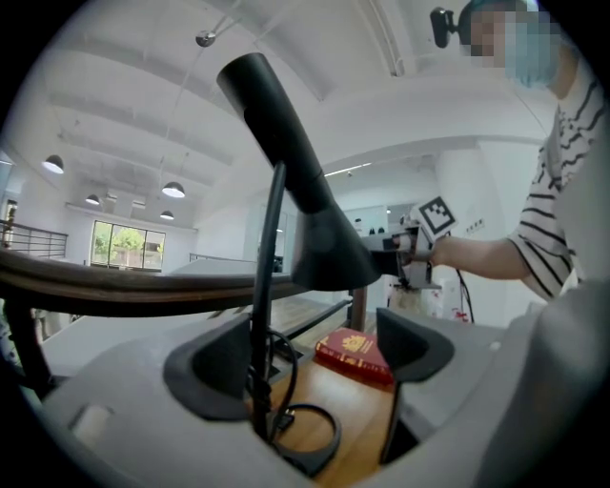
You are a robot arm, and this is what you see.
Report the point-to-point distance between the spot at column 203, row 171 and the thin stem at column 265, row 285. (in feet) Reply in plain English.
Around 17.5 feet.
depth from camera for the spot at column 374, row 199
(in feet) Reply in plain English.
About 10.5 feet.
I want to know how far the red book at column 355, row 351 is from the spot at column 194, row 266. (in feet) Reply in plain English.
Just about 5.6 feet.
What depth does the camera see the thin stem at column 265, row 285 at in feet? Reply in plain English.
About 0.3 feet from the camera.
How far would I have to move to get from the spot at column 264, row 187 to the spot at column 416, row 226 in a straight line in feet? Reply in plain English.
Somewhere around 7.9 feet.
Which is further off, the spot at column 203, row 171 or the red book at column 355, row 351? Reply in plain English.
My answer is the spot at column 203, row 171.
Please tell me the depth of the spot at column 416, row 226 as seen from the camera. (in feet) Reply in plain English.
I'd say 0.7 feet.
